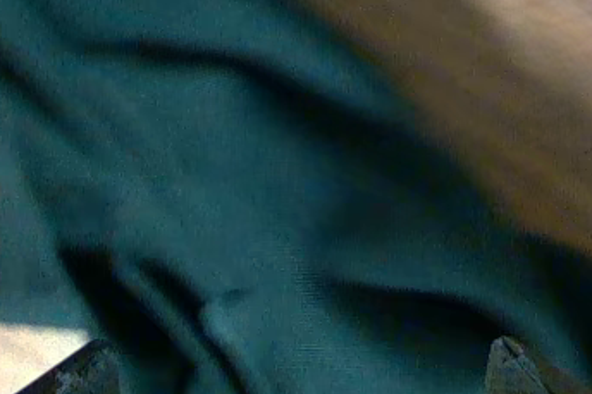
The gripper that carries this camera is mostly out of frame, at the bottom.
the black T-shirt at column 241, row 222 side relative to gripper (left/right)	left
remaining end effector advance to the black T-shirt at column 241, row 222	150 mm
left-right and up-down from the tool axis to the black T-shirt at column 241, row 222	27 mm to the left, then 51 mm down
